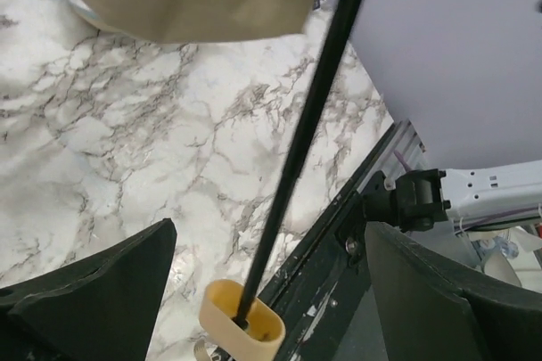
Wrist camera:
Viewed upside down, would the handle at (241, 324) look lower in the photo than the shaft at (303, 137)?
Answer: no
If the camera faces along -z, as in OpenGL, which would have the smaller z coordinate, the handle at (241, 324) or the shaft at (303, 137)?
Answer: the handle
